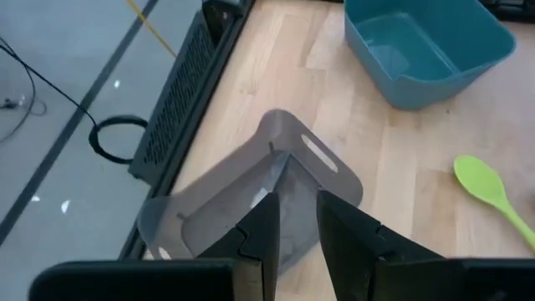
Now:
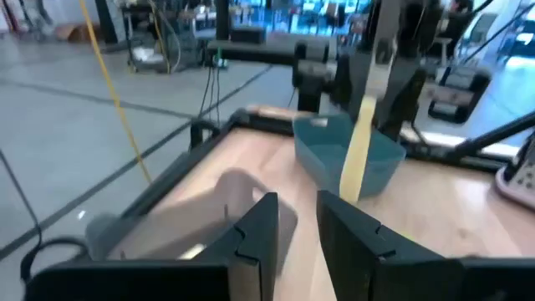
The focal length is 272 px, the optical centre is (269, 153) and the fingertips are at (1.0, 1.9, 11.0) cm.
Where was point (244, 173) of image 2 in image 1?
[288, 112]
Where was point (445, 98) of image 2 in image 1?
out of view
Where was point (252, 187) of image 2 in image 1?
[300, 134]
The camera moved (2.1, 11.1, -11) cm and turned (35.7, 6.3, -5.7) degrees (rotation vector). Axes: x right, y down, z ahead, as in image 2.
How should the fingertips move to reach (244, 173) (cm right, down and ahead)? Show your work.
Match in image 1: (288, 112)
Lens distortion: small
Corrected for the turn = (288, 112) rotated by (-35.7, -6.3, 5.7) degrees = (253, 293)
Shift in y = 293 - 173 = 120 px
Pixels from centre = 293 - 153 = 140 px
Depth = (focal length * move down - pixels from centre * move ahead) / shift = (272 * 11.1 - 140 * (-11)) / 120 = (3019.2 - (-1540)) / 120 = 4559.2 / 120 = 38.0 cm
Right of the camera = (x - centre x) * depth / focal length = (244 - 269) * 38.0 / 272 = -3.5 cm
Down from the camera = (y - centre y) * depth / focal length = (173 - 153) * 38.0 / 272 = 2.8 cm
Offset = (right, down, depth) - fingertips = (-3.5, 2.8, 38.0) - (1.0, 1.9, 11.0) = (-4.5, 0.9, 27.0) cm
Between the fingers? no
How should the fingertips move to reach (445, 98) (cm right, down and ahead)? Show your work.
Match in image 1: out of view, so can't triangulate
Estimated depth ≈ 26.6 cm
Right of the camera ≈ 17.4 cm
Down from the camera ≈ -5.5 cm
Offset = (right, down, depth) - fingertips = (17.4, -5.5, 26.6) - (1.0, 1.9, 11.0) = (16.4, -7.4, 15.6) cm
Between the fingers? no
